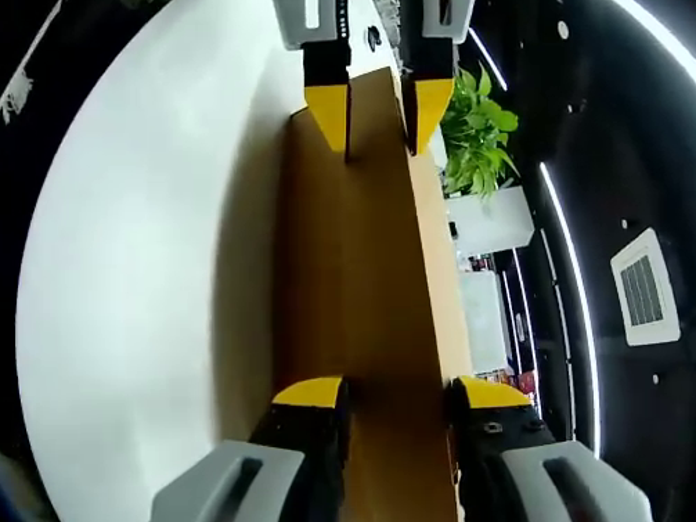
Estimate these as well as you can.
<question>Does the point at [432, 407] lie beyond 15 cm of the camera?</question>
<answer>No</answer>
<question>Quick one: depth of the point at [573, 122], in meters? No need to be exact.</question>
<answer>2.35 m</answer>
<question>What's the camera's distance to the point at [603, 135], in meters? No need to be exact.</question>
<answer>1.85 m</answer>
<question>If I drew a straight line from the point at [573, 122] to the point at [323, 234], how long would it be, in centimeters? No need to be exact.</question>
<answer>376 cm</answer>
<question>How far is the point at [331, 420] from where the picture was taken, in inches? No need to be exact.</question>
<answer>3 in</answer>
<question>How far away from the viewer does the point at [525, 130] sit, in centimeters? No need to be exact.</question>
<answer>369 cm</answer>
